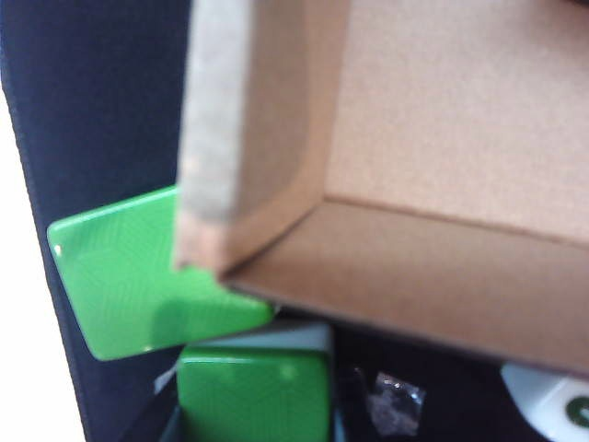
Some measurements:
How far from the camera would you say point column 107, row 239 is? Report lengths in cm.
9 centimetres.
How far from the camera would you say point column 440, row 143 is? Report lengths in cm.
9 centimetres.
How far from the camera would you say point column 144, row 236 is? Report lengths in cm.
9 centimetres.
How far from the camera would you say point column 506, row 227 is? Report lengths in cm.
9 centimetres.
How far from the camera would you say point column 390, row 409 is? Report lengths in cm.
11 centimetres.
How far from the camera would you say point column 348, row 18 is? Report lengths in cm.
9 centimetres.
